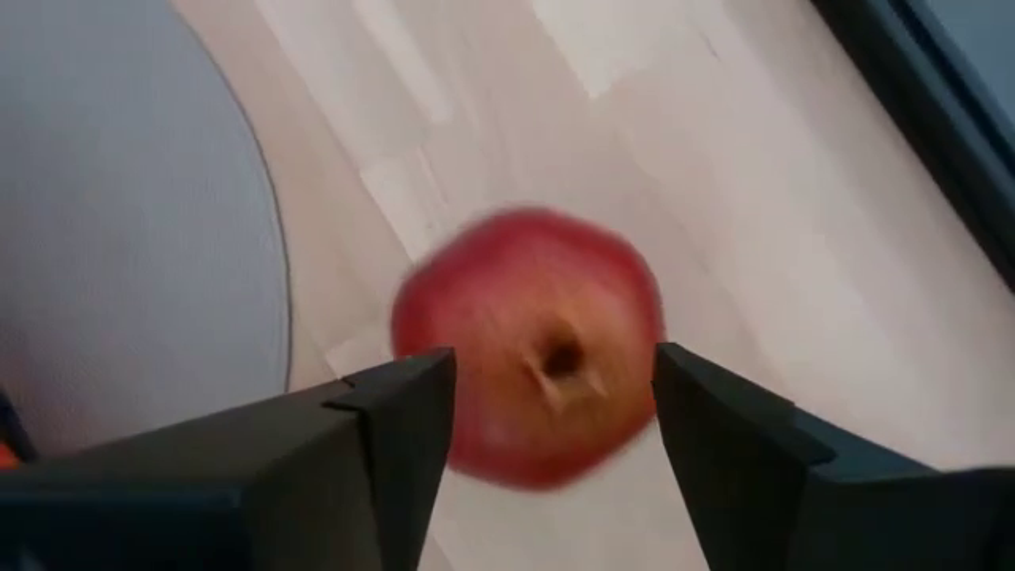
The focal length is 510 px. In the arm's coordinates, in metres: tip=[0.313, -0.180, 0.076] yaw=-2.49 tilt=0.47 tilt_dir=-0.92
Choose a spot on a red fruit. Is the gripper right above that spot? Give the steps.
Red fruit: at (533, 295)
Where the gripper would land: (555, 367)
Gap right in the picture ≈ -0.005 m
Gap up in the picture ≈ 0.016 m
Picture right, in the arm's axes = (cos(yaw), sin(yaw)) = (cos(-2.49), sin(-2.49)) = (-0.795, -0.606)
Picture up, in the arm's axes = (-sin(yaw), cos(yaw)) = (0.606, -0.795)
Move = gap right × picture right + gap up × picture up = -0.005 × (-0.795, -0.606) + 0.016 × (0.606, -0.795) = (0.014, -0.010) m
Target = tip + move = (0.313, -0.180) + (0.014, -0.010) = (0.327, -0.190) m
Length of the move = √(0.014² + (-0.010)²) = 0.017 m
Lined up (within 0.02 m)? 0.017 < 0.02, so yes
